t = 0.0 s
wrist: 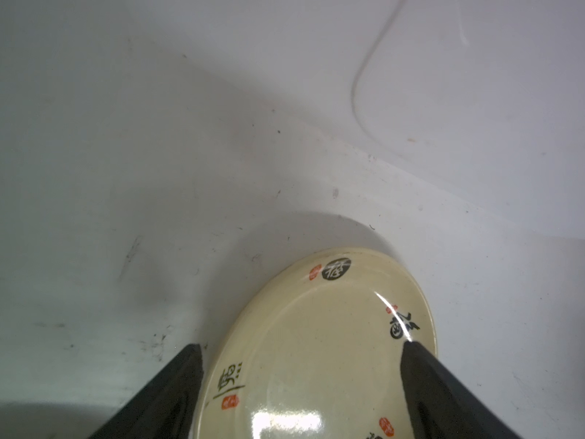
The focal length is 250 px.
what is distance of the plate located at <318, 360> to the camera about 14.2 centimetres
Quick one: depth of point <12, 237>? about 9.6 centimetres
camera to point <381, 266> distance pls about 14.4 centimetres
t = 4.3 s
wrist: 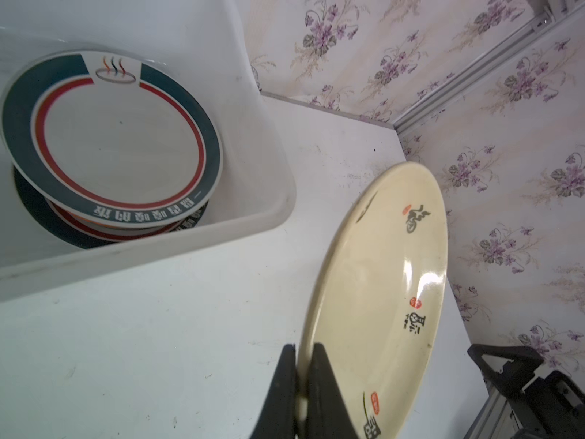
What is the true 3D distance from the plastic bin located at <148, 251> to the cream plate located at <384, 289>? about 15.1 centimetres
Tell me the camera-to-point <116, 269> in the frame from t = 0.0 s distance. about 10.8 centimetres
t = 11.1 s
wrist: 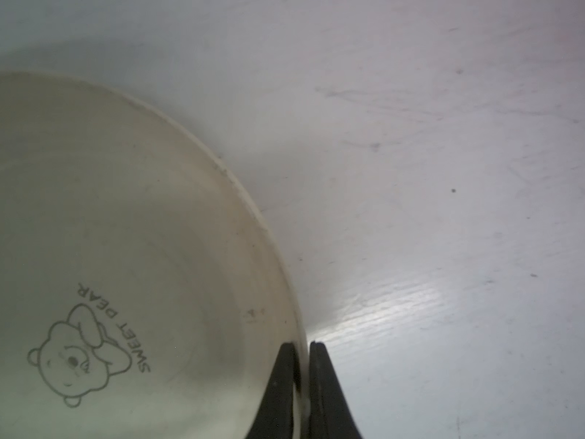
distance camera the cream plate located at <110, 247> about 10.7 centimetres
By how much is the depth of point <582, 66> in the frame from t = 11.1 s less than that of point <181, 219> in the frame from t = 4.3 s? 15.3 centimetres
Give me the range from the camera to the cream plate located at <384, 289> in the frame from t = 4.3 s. about 15.2 centimetres
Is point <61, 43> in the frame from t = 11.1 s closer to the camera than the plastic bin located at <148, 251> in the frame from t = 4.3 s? yes
